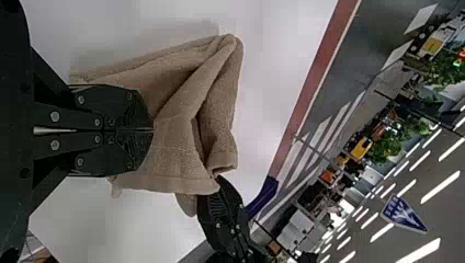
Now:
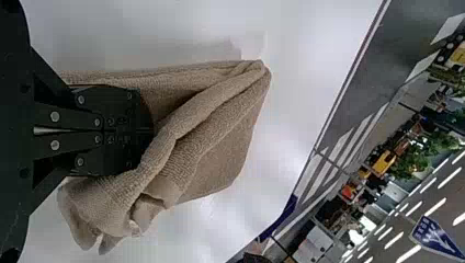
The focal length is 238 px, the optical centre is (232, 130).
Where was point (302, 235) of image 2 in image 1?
[285, 218]
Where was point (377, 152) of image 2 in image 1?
[355, 139]
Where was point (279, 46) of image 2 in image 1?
[247, 36]
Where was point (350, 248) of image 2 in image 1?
[330, 229]
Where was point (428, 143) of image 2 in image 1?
[401, 128]
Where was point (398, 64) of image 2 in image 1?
[374, 53]
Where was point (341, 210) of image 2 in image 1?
[322, 195]
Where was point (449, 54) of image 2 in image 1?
[421, 44]
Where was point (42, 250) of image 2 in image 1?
[47, 211]
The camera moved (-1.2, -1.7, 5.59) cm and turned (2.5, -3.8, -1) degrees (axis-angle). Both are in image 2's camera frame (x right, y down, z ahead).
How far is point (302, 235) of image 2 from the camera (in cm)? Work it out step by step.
Match in image 1: (285, 218)
Lens distortion: small
Corrected for the turn = (285, 218) rotated by (-2.5, 3.8, 1) degrees = (301, 233)
Parallax in y = 233 − 235 = -2 px, too small to triangulate
Estimated depth ≈ 893.1 cm
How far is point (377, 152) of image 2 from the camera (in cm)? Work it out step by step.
Match in image 1: (355, 139)
Lens distortion: small
Corrected for the turn = (355, 139) rotated by (-2.5, 3.8, 1) degrees = (376, 152)
Parallax in x = 376 − 377 = -1 px, too small to triangulate
Estimated depth ≈ 882.6 cm
